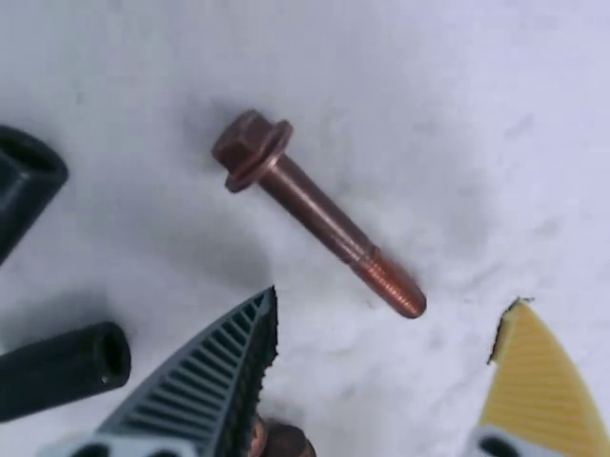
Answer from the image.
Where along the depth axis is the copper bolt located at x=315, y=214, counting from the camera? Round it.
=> Around 11 cm.
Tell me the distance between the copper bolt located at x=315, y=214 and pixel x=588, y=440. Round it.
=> Around 7 cm.
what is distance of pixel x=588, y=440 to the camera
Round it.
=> Around 8 cm.
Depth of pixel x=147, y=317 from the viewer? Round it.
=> Around 13 cm.
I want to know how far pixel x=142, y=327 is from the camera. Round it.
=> Around 13 cm.
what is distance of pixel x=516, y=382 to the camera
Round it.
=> Around 9 cm.
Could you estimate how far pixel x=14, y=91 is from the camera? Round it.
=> Around 11 cm.
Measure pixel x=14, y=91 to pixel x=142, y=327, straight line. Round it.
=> Around 7 cm.
